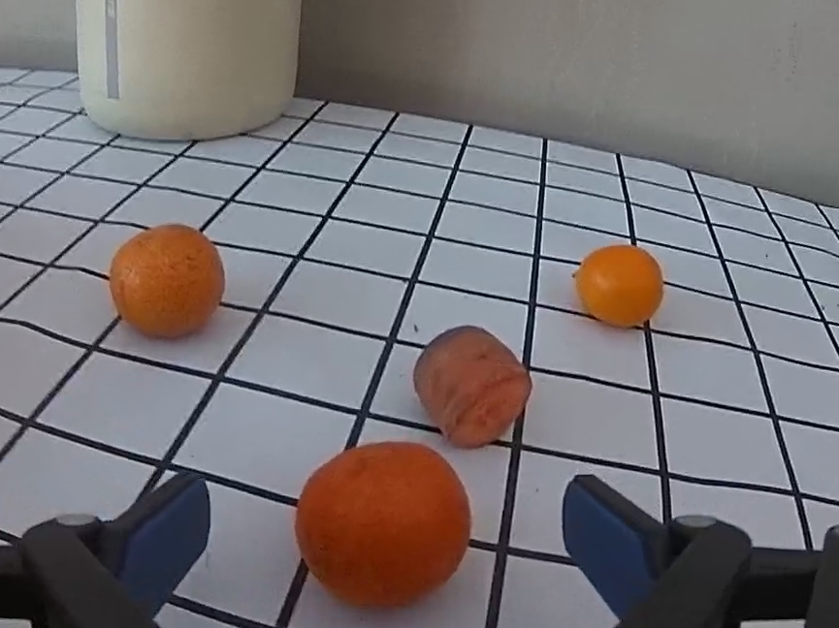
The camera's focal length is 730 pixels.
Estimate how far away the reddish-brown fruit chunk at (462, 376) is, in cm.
21.0
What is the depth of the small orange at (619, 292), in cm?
26.9
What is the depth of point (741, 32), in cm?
40.1
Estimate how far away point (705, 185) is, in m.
0.410
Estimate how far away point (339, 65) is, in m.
0.475
